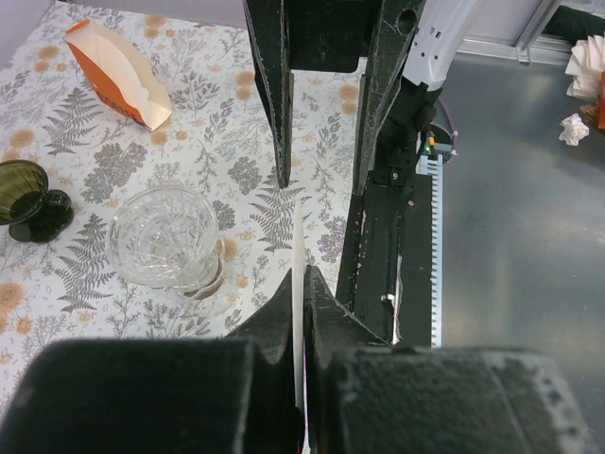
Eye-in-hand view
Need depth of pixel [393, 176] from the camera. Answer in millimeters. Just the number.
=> 616
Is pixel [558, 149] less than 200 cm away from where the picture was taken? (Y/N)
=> Y
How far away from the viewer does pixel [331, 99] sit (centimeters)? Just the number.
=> 70
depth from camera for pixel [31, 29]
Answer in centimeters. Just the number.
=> 77
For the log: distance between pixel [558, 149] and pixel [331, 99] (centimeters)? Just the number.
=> 42
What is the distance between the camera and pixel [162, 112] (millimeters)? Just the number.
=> 659
